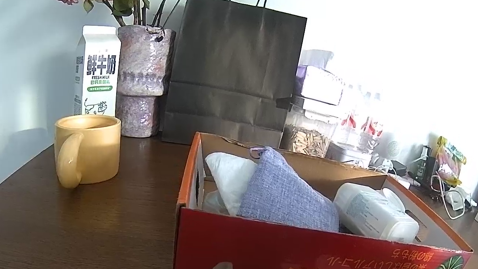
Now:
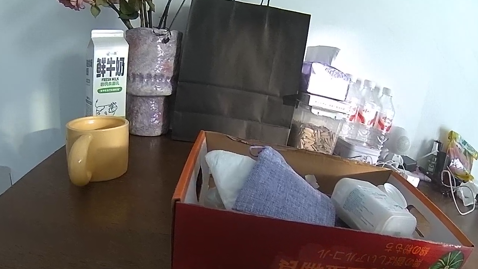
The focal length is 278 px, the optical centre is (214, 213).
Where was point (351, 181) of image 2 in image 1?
[353, 186]
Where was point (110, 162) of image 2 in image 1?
[101, 163]
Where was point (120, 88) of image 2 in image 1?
[111, 87]
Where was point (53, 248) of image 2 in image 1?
[42, 255]
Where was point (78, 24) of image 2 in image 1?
[68, 19]
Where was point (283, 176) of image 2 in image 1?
[286, 180]
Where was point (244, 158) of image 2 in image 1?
[246, 161]
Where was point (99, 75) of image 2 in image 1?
[90, 72]
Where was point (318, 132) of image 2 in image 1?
[311, 136]
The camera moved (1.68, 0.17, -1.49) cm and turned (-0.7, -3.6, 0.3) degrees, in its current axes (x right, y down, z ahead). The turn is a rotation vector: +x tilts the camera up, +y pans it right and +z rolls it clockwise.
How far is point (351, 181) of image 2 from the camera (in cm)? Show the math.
Match in image 1: (353, 186)
Lens distortion: too large to triangulate
Estimated depth ≈ 27.3 cm
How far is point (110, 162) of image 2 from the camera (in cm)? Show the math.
Match in image 1: (101, 163)
Lens distortion: too large to triangulate
Estimated depth ≈ 36.4 cm
